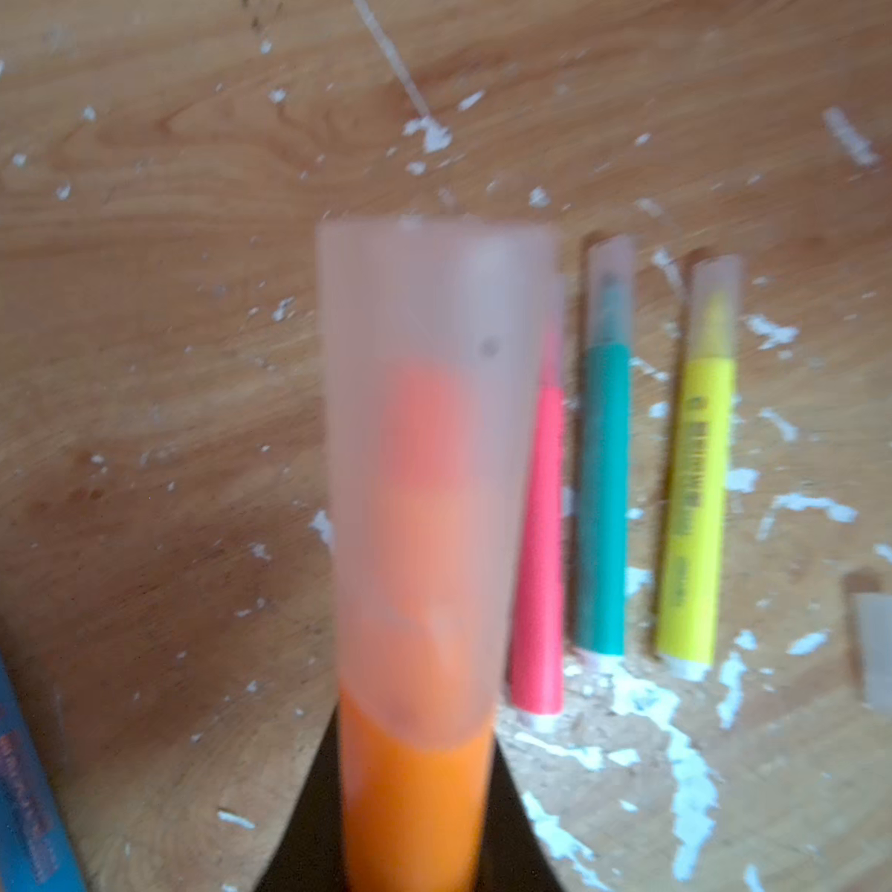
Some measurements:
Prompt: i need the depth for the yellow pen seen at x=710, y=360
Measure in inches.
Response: 7 inches

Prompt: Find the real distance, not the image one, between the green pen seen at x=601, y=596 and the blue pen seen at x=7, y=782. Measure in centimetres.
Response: 17 centimetres

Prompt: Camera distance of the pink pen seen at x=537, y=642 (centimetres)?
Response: 15 centimetres

